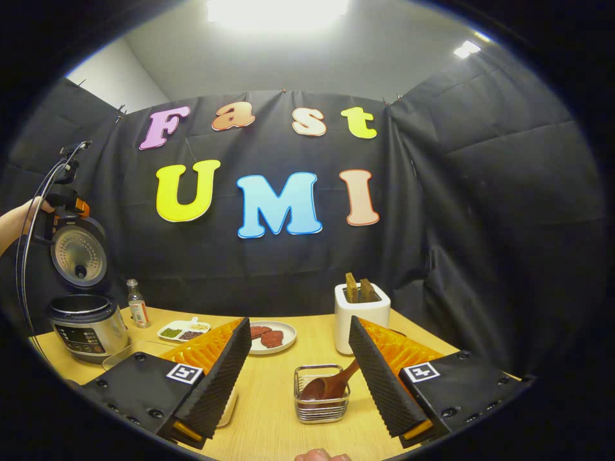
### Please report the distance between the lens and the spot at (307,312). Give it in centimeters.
78.9 cm

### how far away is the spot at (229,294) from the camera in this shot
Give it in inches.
29.3 in

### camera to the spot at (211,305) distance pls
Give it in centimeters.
72.4 cm

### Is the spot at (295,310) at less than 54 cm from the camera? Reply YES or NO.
NO

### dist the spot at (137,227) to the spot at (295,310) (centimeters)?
82.4 cm

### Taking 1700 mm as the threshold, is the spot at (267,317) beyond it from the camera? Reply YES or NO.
NO

